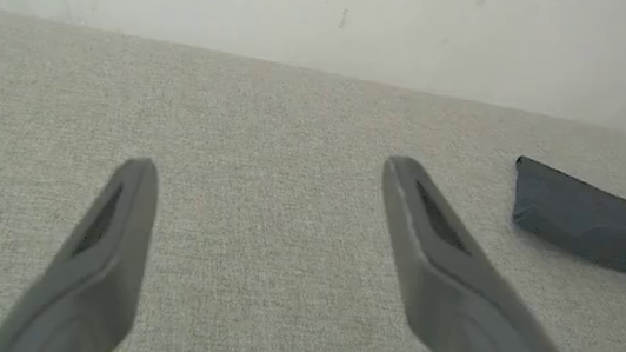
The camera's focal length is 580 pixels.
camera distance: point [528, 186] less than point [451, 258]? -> nope
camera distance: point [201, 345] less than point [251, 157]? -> yep
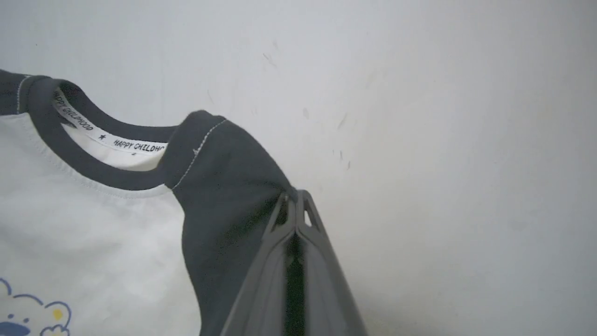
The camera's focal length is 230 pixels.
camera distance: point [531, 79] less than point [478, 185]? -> yep
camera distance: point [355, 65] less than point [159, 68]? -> yep
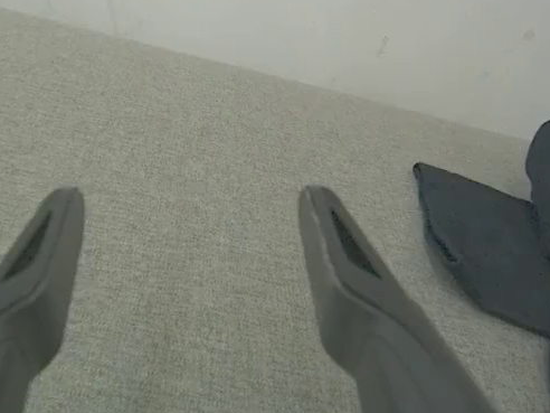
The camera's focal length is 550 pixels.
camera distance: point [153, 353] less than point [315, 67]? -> yep
